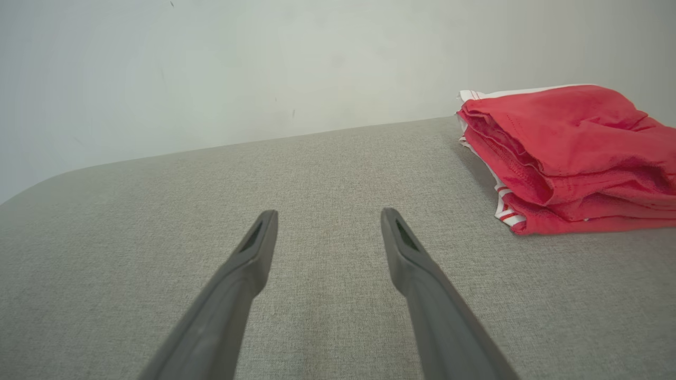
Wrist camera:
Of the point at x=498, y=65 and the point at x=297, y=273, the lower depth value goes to the point at x=297, y=273.
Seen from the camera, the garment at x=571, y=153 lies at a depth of 185mm.
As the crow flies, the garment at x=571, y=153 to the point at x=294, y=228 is 226mm.
